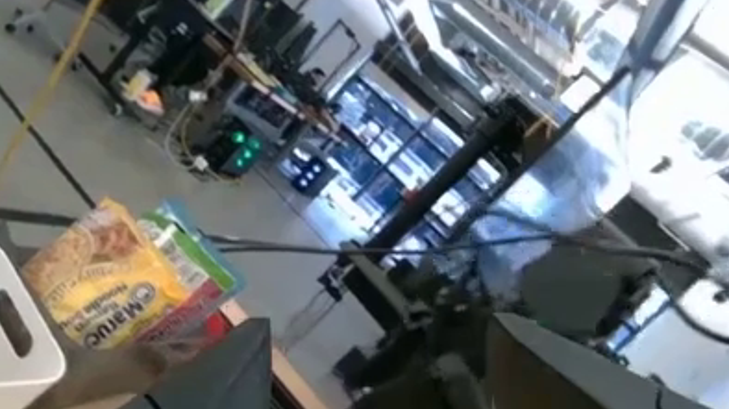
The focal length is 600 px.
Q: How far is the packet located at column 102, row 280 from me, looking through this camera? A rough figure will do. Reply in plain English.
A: It's roughly 497 millimeters from the lens.
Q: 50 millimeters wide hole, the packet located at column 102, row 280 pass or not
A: No.
